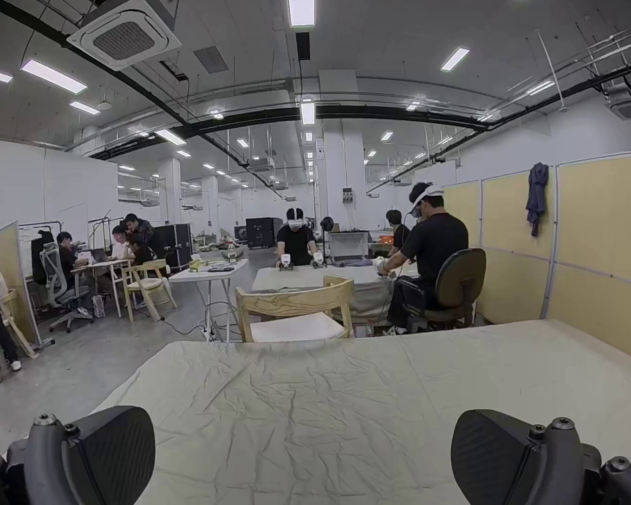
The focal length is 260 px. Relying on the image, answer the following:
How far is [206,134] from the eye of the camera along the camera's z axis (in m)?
6.804

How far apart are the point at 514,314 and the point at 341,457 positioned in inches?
79.99

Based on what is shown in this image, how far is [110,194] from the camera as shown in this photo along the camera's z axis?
199.11 inches

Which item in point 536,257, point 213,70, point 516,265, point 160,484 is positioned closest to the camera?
point 160,484

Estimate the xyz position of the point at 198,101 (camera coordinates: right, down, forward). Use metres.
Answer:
(-3.052, -4.128, 5.973)

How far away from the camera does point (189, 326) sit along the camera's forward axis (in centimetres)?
252.7

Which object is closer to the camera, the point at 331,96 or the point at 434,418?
the point at 434,418

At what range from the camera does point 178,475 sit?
36.8cm

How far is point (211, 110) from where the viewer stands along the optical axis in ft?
19.808

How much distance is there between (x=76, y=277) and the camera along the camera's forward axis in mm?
2404

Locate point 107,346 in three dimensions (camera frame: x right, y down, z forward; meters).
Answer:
(-2.037, 0.869, 1.936)

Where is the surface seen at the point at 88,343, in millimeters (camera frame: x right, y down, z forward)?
(-2354, 883, 1951)

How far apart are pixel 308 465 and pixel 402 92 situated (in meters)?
8.592

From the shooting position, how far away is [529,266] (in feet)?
5.237

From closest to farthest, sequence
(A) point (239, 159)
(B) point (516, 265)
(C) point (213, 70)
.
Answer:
(B) point (516, 265) < (C) point (213, 70) < (A) point (239, 159)

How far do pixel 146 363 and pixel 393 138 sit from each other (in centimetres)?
877.2

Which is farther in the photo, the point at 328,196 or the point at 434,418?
the point at 328,196

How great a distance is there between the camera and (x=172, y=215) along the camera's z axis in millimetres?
7220

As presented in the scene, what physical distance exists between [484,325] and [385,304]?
109.0 cm

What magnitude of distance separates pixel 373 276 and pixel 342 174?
15.753 ft

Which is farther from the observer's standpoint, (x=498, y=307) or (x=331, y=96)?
(x=331, y=96)

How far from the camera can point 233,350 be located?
993 mm

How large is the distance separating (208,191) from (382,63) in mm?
6421
